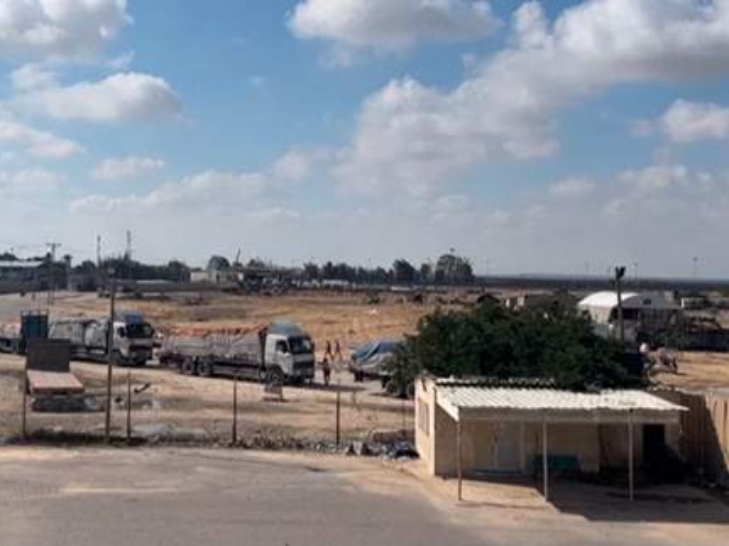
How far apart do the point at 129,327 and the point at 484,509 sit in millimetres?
36977

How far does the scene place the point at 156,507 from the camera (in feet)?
71.8

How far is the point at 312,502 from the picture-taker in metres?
22.9

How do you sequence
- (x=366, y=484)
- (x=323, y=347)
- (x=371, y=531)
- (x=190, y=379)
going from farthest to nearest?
(x=323, y=347) → (x=190, y=379) → (x=366, y=484) → (x=371, y=531)

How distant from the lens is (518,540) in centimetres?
2046

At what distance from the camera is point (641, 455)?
89.9 ft

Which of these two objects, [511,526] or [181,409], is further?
[181,409]

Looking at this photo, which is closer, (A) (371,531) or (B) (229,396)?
(A) (371,531)

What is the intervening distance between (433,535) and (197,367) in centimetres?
3377

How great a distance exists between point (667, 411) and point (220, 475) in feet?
33.0

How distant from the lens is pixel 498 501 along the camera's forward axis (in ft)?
78.8

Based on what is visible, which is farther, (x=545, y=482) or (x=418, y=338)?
(x=418, y=338)

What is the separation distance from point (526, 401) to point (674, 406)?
10.4ft

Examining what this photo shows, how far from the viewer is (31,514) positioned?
21.0m

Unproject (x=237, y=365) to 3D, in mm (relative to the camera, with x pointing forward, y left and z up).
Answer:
(51218, 5901, -4336)

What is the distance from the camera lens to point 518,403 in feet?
82.2

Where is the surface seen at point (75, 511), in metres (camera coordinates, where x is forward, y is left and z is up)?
(21.44, 5.70, -4.71)

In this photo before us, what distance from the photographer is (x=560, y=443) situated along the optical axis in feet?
88.7

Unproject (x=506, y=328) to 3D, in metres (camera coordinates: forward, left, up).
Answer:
(31.58, -3.98, -1.57)

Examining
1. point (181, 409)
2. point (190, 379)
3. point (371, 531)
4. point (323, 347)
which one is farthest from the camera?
point (323, 347)

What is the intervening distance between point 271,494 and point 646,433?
9.79m

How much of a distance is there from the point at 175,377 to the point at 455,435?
27449 mm

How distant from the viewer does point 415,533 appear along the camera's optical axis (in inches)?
811
